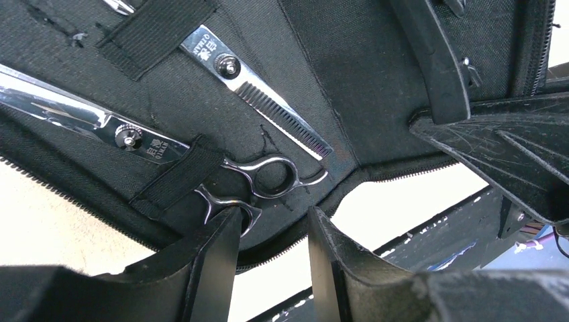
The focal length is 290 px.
Query: Right or left: which way to slide the gripper toward the elastic strap at pixel x=155, y=29? Reply in plain English.
Result: That's left.
Query: What's the remaining forward stroke to the elastic strap at pixel x=155, y=29? Reply in plain English.
Result: Looks like 1.8cm.
Query: L/R offset to the scissors at pixel x=34, y=97 from the tips? Reply in plain English.
Result: It's 7.3cm left.
